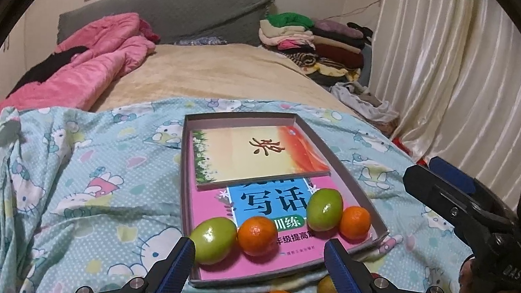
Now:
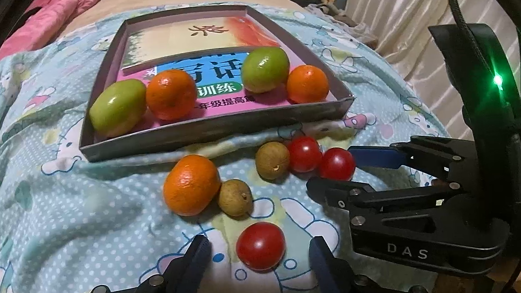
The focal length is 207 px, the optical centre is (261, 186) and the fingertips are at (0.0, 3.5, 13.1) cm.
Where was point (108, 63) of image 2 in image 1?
[186, 179]
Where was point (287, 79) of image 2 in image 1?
[341, 218]
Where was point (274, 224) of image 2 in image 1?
out of view
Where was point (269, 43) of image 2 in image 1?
[320, 167]
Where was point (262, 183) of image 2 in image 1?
out of view
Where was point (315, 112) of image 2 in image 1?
[360, 250]
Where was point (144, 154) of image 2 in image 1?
[240, 286]
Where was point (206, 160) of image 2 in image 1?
out of view
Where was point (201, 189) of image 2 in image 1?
out of view
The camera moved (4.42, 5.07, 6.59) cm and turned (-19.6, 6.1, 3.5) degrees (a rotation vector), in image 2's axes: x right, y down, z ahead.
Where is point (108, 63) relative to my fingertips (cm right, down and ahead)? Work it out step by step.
In image 1: (186, 179)
Lens distortion: too large to triangulate
Estimated depth ~ 15.0 cm
Right of the camera ~ -16.9 cm
Down from the camera ~ -13.6 cm
From the fingertips = (right, down, depth) - fingertips = (-16.9, -13.6, 15.0) - (0.0, 3.5, 13.1) = (-16.9, -17.1, 1.9) cm
Between the fingers? no
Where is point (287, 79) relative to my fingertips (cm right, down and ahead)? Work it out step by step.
In image 1: (341, 218)
Lens distortion: too large to triangulate
Estimated depth ~ 16.8 cm
Right of the camera ~ 2.3 cm
Down from the camera ~ -9.7 cm
From the fingertips = (right, down, depth) - fingertips = (2.3, -9.7, 16.8) - (0.0, 3.5, 13.1) = (2.3, -13.2, 3.7) cm
Between the fingers? no
